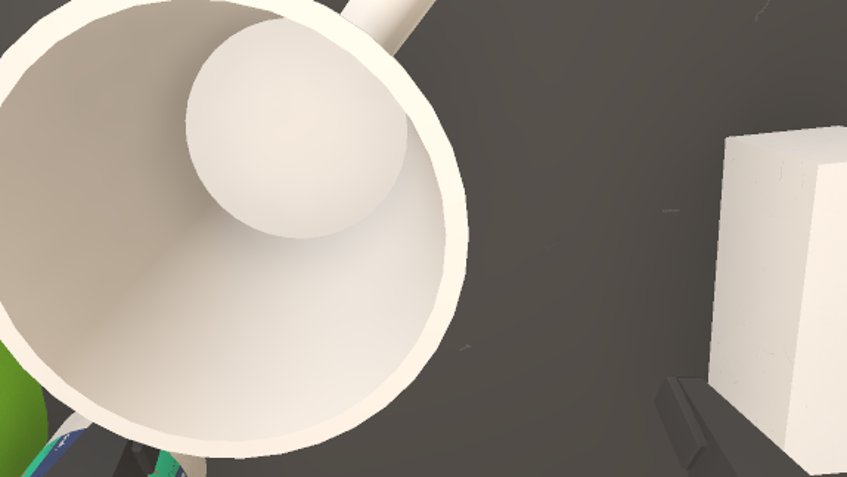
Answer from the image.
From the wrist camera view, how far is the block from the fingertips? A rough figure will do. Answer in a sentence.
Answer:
The straight-line distance between the gripper tips and the block is 10 centimeters.
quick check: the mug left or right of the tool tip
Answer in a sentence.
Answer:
Compared with the jaws, the mug is off to the left.
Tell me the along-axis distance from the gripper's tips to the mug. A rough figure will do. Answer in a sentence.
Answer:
The forward offset of the mug from the gripper's fingertips along the gripper's pointing direction is 6 centimeters.
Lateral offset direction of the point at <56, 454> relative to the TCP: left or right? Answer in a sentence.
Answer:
With the gripper as reference, the point at <56, 454> sits to the left.
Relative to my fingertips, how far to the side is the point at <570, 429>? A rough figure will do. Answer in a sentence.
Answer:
The left-right offset of the point at <570, 429> with respect to the end effector is 6 centimeters right.
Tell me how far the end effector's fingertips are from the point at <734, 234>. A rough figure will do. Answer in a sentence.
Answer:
Measured from the fingertips, the point at <734, 234> is 11 centimeters away.
